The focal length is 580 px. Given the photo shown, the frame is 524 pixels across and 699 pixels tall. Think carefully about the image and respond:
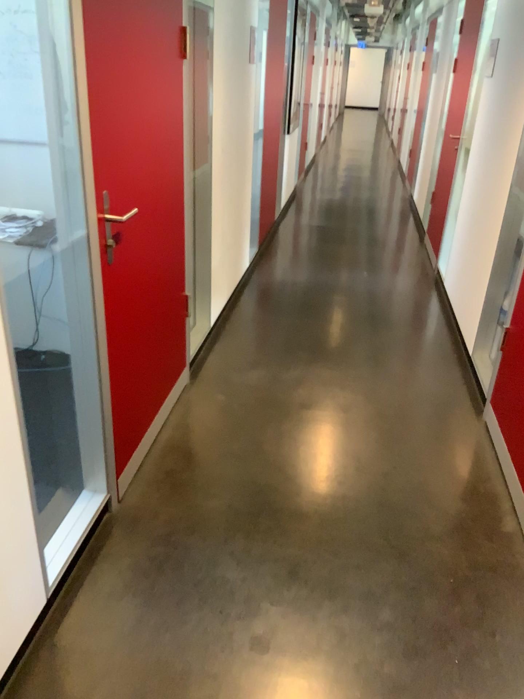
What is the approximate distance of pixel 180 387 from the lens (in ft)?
9.57

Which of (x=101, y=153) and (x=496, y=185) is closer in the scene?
(x=101, y=153)

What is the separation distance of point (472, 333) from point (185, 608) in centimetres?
225

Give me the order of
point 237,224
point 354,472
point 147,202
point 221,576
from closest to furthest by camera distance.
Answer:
point 221,576
point 147,202
point 354,472
point 237,224

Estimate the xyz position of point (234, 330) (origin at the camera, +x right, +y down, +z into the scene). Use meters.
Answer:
(-0.17, -0.07, 3.72)

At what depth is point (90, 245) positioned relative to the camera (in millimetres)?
1726

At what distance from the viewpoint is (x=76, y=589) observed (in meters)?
1.83

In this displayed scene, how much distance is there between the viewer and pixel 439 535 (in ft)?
6.98

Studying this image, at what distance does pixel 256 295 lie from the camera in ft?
14.2

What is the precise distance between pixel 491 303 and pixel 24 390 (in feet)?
7.68

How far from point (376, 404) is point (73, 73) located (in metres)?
2.07

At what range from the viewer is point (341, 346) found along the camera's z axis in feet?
11.8

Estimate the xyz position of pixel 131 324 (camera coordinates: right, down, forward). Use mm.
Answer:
(-486, -63, 2184)

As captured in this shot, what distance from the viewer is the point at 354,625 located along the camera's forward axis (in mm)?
1765

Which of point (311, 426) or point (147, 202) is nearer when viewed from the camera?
point (147, 202)

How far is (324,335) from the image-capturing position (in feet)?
12.2

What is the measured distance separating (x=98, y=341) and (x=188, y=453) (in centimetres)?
85

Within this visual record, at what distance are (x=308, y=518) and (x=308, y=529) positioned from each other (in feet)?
0.19

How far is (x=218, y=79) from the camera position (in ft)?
10.3

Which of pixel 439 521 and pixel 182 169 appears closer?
pixel 439 521

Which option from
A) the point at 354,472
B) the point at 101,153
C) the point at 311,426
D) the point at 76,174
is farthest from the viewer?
the point at 311,426

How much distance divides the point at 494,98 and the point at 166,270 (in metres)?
2.34

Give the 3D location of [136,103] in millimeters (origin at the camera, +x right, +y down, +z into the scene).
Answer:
(-408, -780, 1915)
